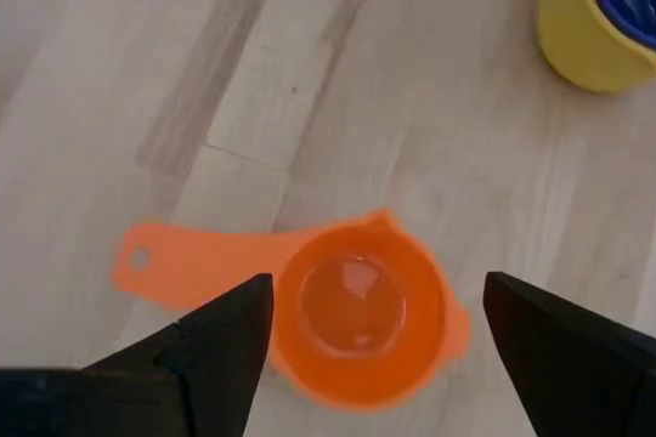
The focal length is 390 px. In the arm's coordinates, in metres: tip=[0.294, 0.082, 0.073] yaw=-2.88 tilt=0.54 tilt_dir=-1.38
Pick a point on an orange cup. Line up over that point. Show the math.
Orange cup: pixel (362, 308)
Going straight down, the gripper lands at: (356, 290)
Offset right in the picture ≈ 0.003 m
Offset up in the picture ≈ -0.009 m
Picture right, in the arm's axes = (cos(yaw), sin(yaw)) = (cos(-2.88), sin(-2.88)) = (-0.966, -0.259)
Picture up, in the arm's axes = (-sin(yaw), cos(yaw)) = (0.259, -0.966)
Move = offset right * picture right + offset up * picture up = 0.003 * (-0.966, -0.259) + (-0.009) * (0.259, -0.966) = (-0.005, 0.008) m
Target = tip + move = (0.294, 0.082) + (-0.005, 0.008) = (0.289, 0.090) m
Length of the move = sqrt((-0.005)^2 + 0.008^2) = 0.009 m
Lined up before the move (within 0.02 m)? 0.009 < 0.02, so yes
